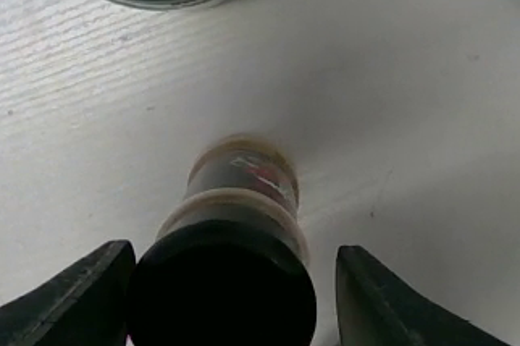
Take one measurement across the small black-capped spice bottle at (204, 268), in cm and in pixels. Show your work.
True size ≈ 3.4 cm
Edge pixels: (138, 268), (306, 268)
Size in pixels = 306 − 138 = 168 px
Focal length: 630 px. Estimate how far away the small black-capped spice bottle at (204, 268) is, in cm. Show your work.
Depth = focal length × true size ÷ size in pixels = 630 × 3.4 ÷ 168 = 12.8 cm
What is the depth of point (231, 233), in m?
0.129
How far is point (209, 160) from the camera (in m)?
0.217
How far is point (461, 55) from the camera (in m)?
0.225
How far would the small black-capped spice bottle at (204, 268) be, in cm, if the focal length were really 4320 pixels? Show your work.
Depth = focal length × true size ÷ size in pixels = 4320 × 3.4 ÷ 168 = 87.4 cm
